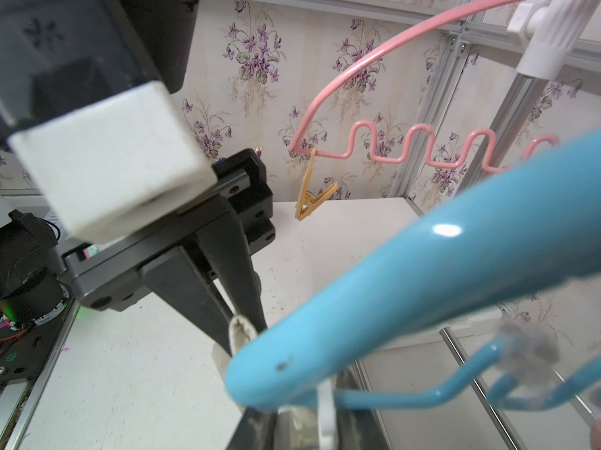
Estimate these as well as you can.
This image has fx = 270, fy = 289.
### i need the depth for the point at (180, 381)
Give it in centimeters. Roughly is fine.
About 35cm.

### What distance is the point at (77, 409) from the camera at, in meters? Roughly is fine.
Depth: 0.32m.

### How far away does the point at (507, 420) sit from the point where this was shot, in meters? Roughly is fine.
I'd say 0.36m.

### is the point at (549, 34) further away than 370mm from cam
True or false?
False

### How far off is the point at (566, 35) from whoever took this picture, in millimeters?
Maybe 157mm.

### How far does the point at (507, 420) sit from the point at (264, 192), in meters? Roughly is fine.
roughly 0.45m

